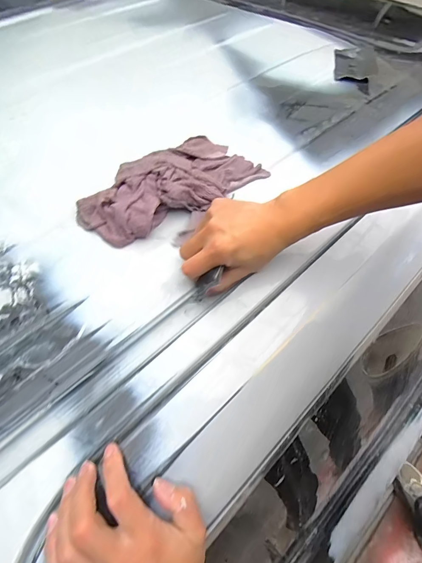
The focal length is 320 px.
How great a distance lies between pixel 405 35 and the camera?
110.0cm

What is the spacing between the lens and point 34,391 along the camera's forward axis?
305 mm

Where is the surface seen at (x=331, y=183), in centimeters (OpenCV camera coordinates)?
(12.0, -9.7, 31.3)

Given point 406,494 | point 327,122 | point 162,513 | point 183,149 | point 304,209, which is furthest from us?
point 406,494

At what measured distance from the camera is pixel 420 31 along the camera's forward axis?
1.071 m

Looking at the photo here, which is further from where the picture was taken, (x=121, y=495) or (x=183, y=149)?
(x=183, y=149)

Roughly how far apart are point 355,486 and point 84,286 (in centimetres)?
72.5

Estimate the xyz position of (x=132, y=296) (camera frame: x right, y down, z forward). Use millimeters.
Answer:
(-89, 17, 359)

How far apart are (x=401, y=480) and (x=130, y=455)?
46.84 inches

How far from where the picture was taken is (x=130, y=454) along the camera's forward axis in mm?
281

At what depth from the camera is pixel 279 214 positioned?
33.4cm

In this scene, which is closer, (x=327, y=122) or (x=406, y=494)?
(x=327, y=122)

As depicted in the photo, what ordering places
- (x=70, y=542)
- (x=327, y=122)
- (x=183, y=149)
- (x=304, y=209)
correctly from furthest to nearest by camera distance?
(x=327, y=122) > (x=183, y=149) > (x=304, y=209) > (x=70, y=542)

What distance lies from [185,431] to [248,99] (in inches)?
22.64

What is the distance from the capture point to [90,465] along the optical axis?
0.271m

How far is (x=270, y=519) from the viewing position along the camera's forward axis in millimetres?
655

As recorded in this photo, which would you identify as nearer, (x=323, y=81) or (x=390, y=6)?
(x=323, y=81)

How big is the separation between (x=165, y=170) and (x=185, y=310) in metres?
0.183

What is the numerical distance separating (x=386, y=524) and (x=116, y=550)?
123.6cm

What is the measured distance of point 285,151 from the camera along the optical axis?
508mm

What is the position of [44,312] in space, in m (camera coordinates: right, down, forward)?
(-0.182, 0.034, 0.345)

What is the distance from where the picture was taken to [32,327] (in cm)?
33.5
